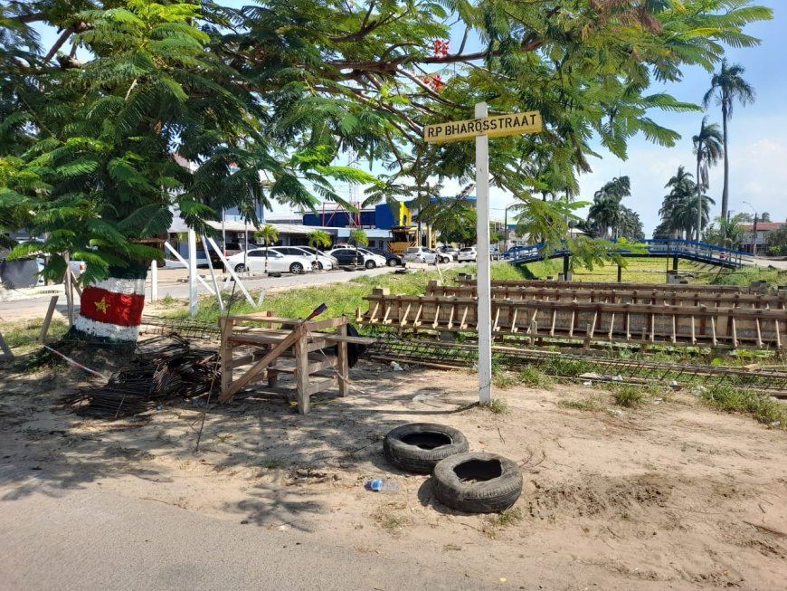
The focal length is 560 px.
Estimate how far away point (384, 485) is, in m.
4.736
